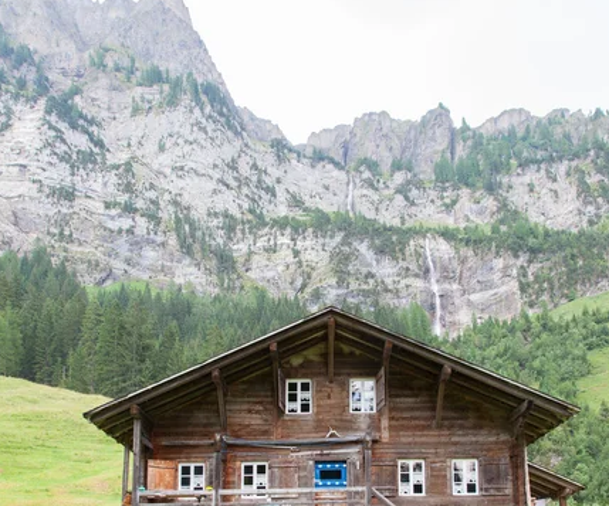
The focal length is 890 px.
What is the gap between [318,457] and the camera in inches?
1300

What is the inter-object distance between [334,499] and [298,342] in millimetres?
5897

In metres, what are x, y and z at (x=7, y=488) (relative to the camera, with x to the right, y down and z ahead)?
(-16.91, 13.46, 50.71)

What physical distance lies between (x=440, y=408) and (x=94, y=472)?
106 ft

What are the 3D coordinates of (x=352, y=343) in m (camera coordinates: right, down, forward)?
(1.85, 3.49, 33.83)

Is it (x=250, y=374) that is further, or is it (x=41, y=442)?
(x=41, y=442)

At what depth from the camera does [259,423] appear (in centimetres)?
3337

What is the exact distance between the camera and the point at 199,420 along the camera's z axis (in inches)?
1314

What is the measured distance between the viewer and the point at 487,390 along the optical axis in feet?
107

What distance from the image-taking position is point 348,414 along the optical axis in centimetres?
3341

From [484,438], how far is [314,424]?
6.44m

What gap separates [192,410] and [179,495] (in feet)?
12.3

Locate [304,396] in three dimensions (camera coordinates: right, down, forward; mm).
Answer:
(2, 5476, 33665)

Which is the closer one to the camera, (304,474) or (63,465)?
(304,474)

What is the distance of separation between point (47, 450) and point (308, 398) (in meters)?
37.6

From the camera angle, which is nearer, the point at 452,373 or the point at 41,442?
the point at 452,373

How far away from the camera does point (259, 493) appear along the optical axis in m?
29.8

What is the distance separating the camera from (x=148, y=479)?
32.7 meters

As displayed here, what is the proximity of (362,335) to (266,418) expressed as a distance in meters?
4.83

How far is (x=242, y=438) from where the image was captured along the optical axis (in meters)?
33.0

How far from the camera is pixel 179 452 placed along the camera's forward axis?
109ft
